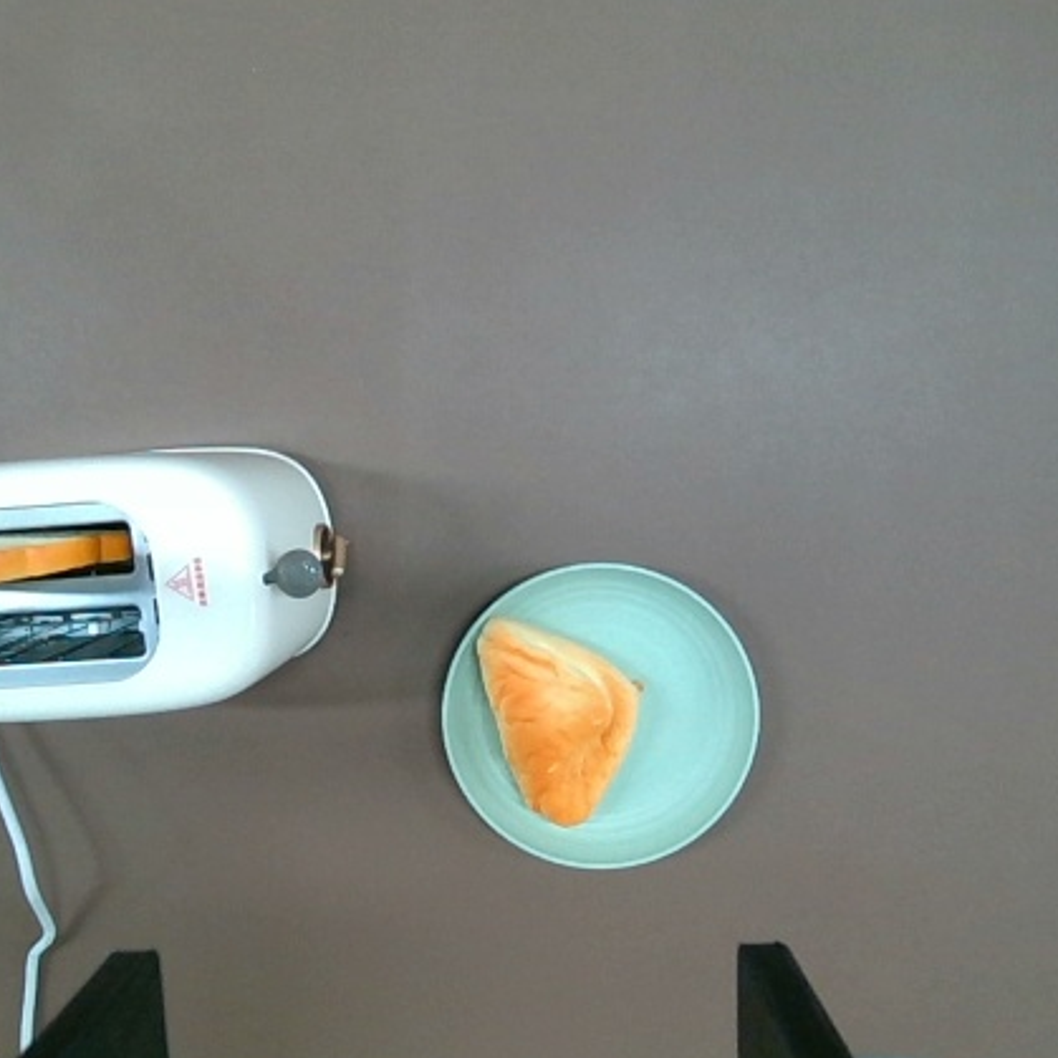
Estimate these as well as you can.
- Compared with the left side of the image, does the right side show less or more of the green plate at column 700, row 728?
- More.
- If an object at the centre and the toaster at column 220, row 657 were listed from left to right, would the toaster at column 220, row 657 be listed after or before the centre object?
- Before.
